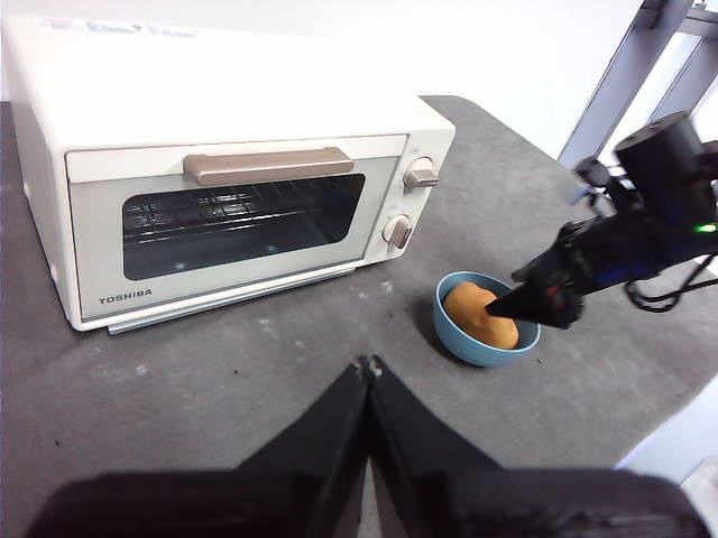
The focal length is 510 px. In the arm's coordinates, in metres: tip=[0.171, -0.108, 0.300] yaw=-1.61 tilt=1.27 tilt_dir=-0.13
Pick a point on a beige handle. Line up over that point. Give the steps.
Beige handle: at (213, 170)
Spot straight below the gripper: below the picture
Offset right in the picture ≈ -0.087 m
Offset up in the picture ≈ 0.251 m
Picture right, in the arm's axes = (cos(yaw), sin(yaw)) = (cos(-1.61), sin(-1.61)) = (-0.039, -0.999)
Picture up, in the arm's axes = (-sin(yaw), cos(yaw)) = (0.999, -0.039)
Move = offset right × picture right + offset up × picture up = -0.087 × (-0.039, -0.999) + 0.251 × (0.999, -0.039) = (0.254, 0.077) m
Target = tip + move = (0.171, -0.108) + (0.254, 0.077) = (0.425, -0.031) m
Length of the move = √(0.254² + 0.077²) = 0.265 m
Lined up before moving (within 0.02 m)? 0.265 ≥ 0.02, so no
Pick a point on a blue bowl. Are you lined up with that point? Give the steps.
Blue bowl: at (467, 348)
Spot straight below the gripper: below the picture
Offset right in the picture ≈ 0.177 m
Offset up in the picture ≈ 0.287 m
Picture right, in the arm's axes = (cos(yaw), sin(yaw)) = (cos(-1.61), sin(-1.61)) = (-0.039, -0.999)
Picture up, in the arm's axes = (-sin(yaw), cos(yaw)) = (0.999, -0.039)
Move = offset right × picture right + offset up × picture up = 0.177 × (-0.039, -0.999) + 0.287 × (0.999, -0.039) = (0.280, -0.188) m
Target = tip + move = (0.171, -0.108) + (0.280, -0.188) = (0.451, -0.296) m
Length of the move = √(0.280² + (-0.188)²) = 0.337 m
Lined up (within 0.02 m)? 0.337 ≥ 0.02, so no
